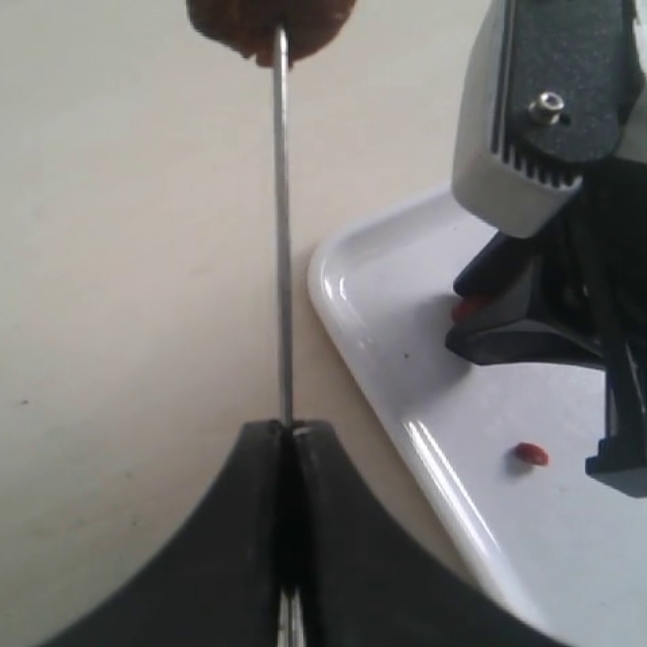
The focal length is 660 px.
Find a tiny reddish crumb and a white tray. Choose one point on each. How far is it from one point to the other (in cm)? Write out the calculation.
Tiny reddish crumb: at (529, 452), depth ~ 27.4 cm
White tray: at (600, 566), depth ~ 26.4 cm
Difference in the image plane ~ 4.9 cm
Depth difference = 27.4 - 26.4 = 1.0 cm
Straight-line distance = sqrt(difference in the image plane**2 + depth difference**2) = sqrt(4.9**2 + 1.0**2) = 5.0 cm
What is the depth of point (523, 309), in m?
0.204
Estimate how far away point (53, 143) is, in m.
0.305
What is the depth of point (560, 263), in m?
0.196
